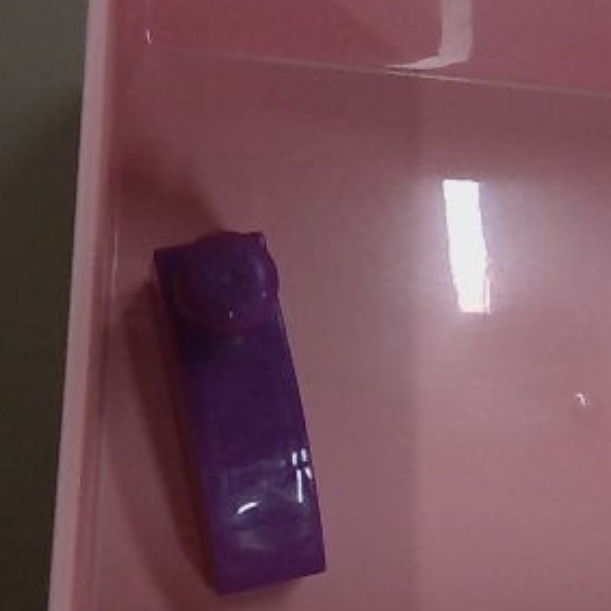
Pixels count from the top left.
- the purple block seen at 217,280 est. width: 1.3 in.
